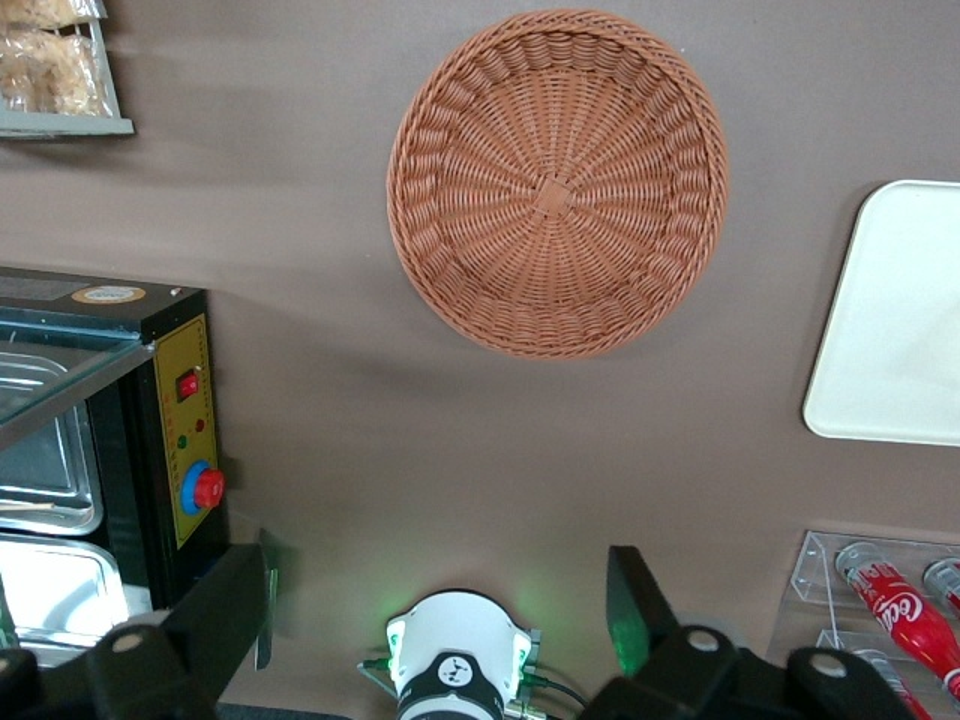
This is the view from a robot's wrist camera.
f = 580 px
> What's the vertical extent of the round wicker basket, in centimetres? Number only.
5.9
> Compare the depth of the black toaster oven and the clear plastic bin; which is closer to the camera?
black toaster oven
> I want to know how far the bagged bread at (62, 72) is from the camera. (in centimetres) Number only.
50.3
